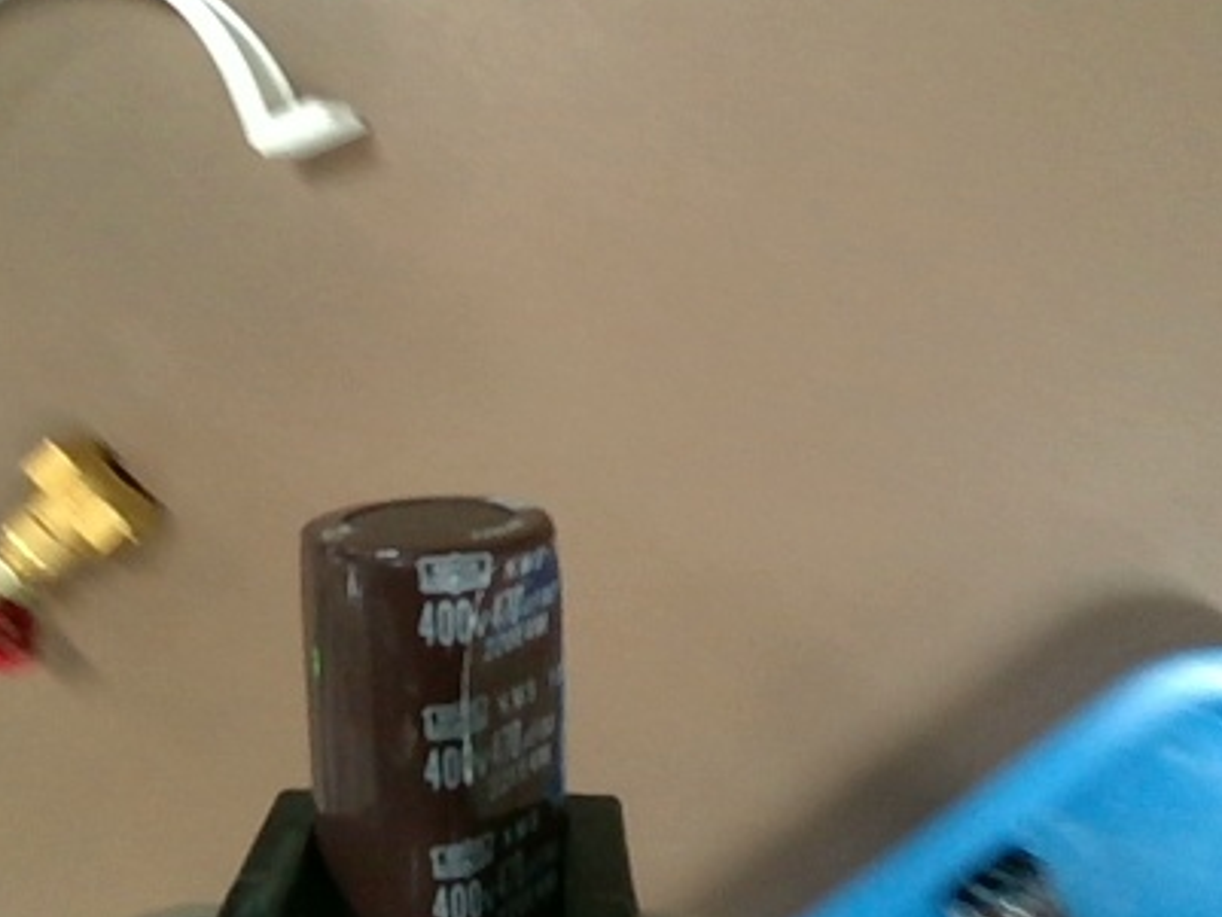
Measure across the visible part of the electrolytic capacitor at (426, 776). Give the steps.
True size ≈ 2.9 cm
Edges: (311, 778), (561, 775)
Apparent size = √((561 − 311)² + (778 − 775)²) = 250 px
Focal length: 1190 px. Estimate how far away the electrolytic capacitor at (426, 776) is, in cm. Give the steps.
Depth = focal length × true size ÷ apparent size = 1190 × 2.9 ÷ 250 = 13.8 cm
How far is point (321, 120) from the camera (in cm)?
33.9
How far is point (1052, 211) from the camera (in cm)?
32.6
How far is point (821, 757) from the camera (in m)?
0.360
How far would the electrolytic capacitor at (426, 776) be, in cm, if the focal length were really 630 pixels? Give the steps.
Depth = focal length × true size ÷ apparent size = 630 × 2.9 ÷ 250 = 7.3 cm
